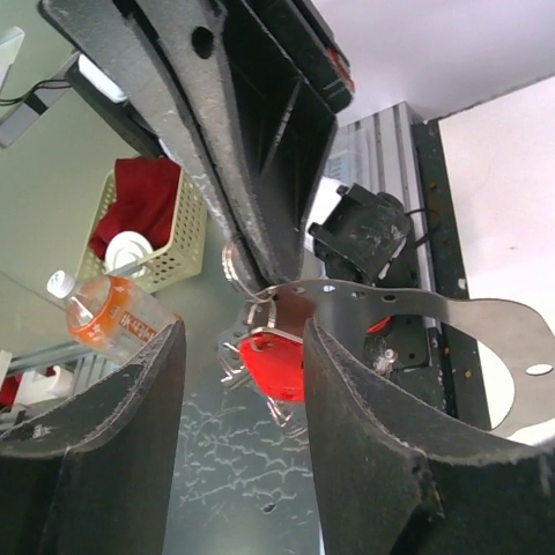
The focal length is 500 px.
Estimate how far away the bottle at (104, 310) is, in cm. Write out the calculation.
Actual size ≈ 9.5 cm
Edges: (81, 342), (127, 280)
Size in the image = sqrt((127 - 81)^2 + (342 - 280)^2) = 77 px
Depth = focal length * actual size / size in the image = 500 * 9.5 / 77 = 61.7 cm
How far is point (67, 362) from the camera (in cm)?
85.8
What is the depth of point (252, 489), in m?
0.530
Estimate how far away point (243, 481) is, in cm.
54.1
